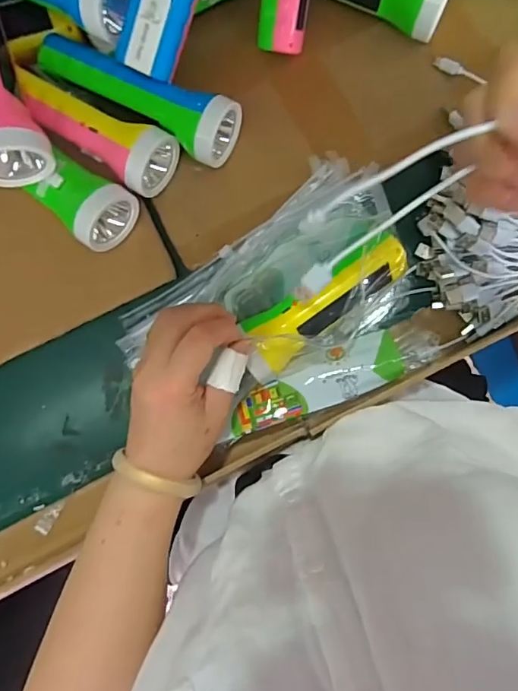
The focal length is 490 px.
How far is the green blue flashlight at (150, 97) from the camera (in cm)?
39.3
